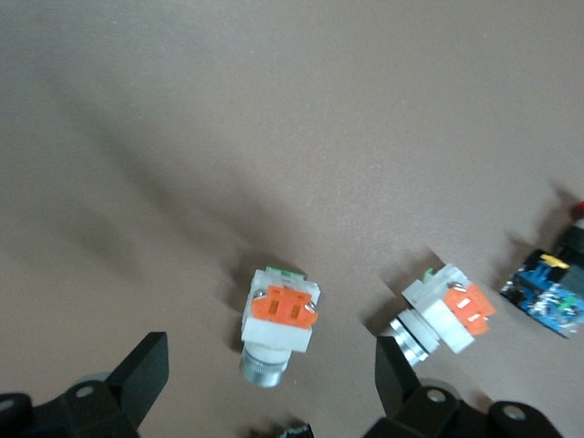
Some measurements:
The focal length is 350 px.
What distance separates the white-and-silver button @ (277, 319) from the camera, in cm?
About 18.7 cm.
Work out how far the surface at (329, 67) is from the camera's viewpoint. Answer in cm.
About 18.8 cm.
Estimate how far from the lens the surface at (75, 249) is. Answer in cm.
About 19.6 cm.
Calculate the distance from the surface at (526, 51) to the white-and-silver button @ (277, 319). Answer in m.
About 0.202 m.
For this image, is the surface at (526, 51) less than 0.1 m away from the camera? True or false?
False.
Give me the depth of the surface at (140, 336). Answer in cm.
About 21.2 cm.
